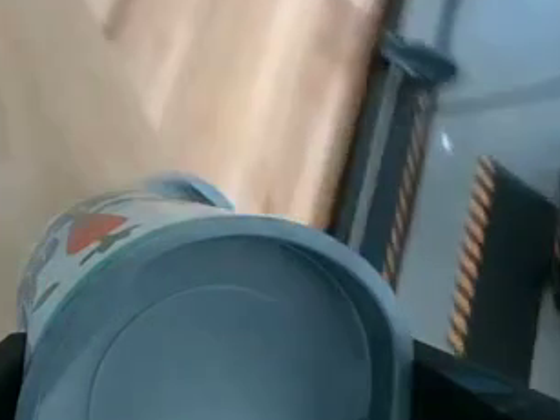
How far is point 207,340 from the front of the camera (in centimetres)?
9.8

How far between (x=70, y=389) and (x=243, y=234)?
3.7 cm

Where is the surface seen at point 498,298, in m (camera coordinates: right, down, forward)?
(0.750, 0.318, 2.250)

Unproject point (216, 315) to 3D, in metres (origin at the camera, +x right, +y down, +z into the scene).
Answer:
(-0.011, 0.018, 0.098)

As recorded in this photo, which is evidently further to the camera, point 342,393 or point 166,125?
point 166,125

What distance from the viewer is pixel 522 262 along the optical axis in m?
2.368

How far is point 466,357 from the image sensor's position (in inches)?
82.81

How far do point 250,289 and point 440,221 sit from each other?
205.8 centimetres

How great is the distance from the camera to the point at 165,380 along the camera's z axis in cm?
9.5

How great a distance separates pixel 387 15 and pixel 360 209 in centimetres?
20.3

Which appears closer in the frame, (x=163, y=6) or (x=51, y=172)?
(x=51, y=172)

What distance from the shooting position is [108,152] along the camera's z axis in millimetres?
266

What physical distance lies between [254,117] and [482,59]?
6.686ft

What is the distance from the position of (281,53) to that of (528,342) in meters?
2.101

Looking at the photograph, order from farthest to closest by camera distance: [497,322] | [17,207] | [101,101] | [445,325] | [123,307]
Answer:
[497,322], [445,325], [101,101], [17,207], [123,307]

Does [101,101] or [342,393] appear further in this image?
[101,101]

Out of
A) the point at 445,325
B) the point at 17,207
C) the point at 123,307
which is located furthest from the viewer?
the point at 445,325

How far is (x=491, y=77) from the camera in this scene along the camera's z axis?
238.6 cm

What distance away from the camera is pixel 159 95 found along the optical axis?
459 mm

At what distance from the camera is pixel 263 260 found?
0.099 metres

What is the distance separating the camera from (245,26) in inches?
20.57

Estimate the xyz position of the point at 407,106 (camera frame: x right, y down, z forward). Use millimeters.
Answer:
(124, -103, 646)

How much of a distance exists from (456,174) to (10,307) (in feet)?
6.796
